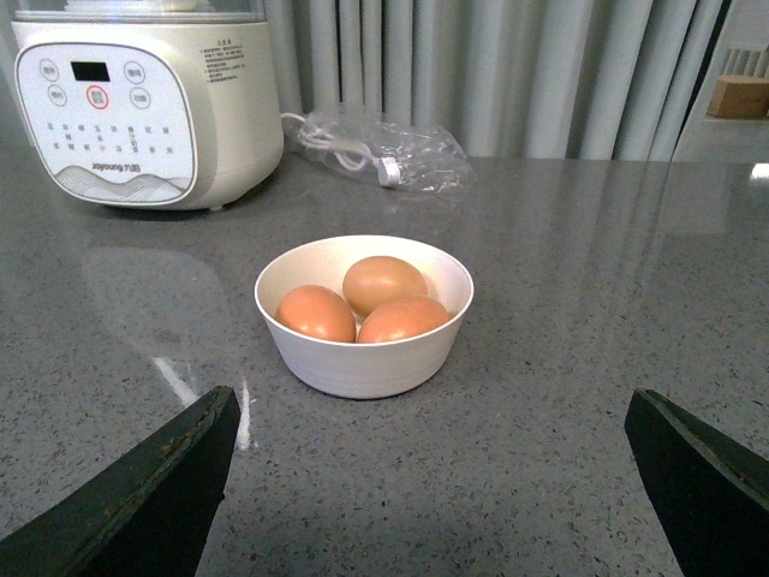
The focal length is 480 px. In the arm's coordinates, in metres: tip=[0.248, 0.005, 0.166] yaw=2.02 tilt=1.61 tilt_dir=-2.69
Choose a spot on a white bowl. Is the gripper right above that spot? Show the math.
White bowl: pixel (343, 369)
Going straight down, the gripper lands: below the picture
Error right in the picture ≈ -0.030 m
Error up in the picture ≈ 0.106 m
Picture right, in the arm's axes = (cos(yaw), sin(yaw)) = (cos(2.02), sin(2.02)) = (-0.434, 0.901)
Picture up, in the arm's axes = (-sin(yaw), cos(yaw)) = (-0.901, -0.434)
Move = error right × picture right + error up × picture up = -0.030 × (-0.434, 0.901) + 0.106 × (-0.901, -0.434) = (-0.082, -0.073) m
Goal = tip + move = (0.248, 0.005) + (-0.082, -0.073) = (0.166, -0.068) m
Distance to move = √((-0.082)² + (-0.073)²) = 0.110 m
Lined up (within 0.02 m)? 0.110 ≥ 0.02, so no
